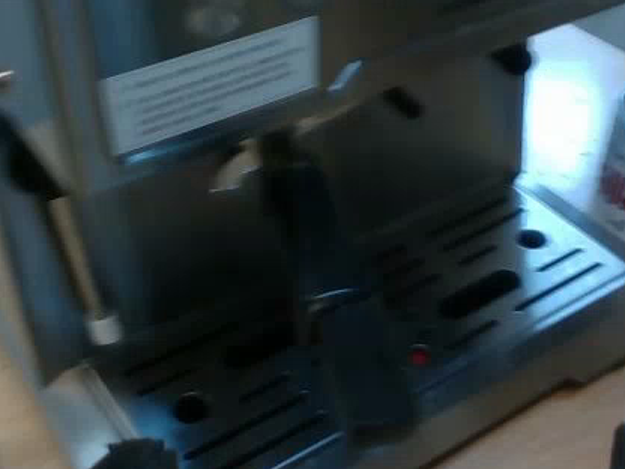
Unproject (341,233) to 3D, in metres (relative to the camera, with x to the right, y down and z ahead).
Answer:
(0.010, 0.000, 0.300)

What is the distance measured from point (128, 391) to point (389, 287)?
148 millimetres

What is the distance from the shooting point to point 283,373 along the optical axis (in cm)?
44.3

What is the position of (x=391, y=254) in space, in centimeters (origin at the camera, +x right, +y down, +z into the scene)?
(4.5, 1.1, 51.4)

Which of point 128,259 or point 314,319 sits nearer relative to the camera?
point 314,319

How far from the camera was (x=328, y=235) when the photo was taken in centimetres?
30.0

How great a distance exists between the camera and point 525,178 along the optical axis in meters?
0.572

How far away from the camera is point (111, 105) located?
10.37 inches

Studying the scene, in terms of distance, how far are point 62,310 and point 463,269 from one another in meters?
0.212

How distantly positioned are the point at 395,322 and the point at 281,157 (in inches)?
6.46

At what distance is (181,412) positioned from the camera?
1.412 ft

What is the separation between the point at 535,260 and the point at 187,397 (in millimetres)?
208

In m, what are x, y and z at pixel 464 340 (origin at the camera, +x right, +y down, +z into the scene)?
(0.078, 0.054, 0.459)

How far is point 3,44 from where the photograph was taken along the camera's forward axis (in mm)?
285

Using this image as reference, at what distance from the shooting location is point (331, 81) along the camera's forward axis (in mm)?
303

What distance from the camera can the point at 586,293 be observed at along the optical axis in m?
0.484

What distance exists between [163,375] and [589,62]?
526mm

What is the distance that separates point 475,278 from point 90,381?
0.208 metres

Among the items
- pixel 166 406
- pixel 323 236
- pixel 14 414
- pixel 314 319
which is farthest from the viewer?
pixel 14 414

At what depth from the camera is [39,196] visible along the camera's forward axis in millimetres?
384

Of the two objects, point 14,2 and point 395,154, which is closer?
point 14,2

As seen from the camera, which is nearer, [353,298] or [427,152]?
[353,298]

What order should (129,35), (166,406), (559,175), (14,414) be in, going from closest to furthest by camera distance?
(129,35) → (166,406) → (14,414) → (559,175)
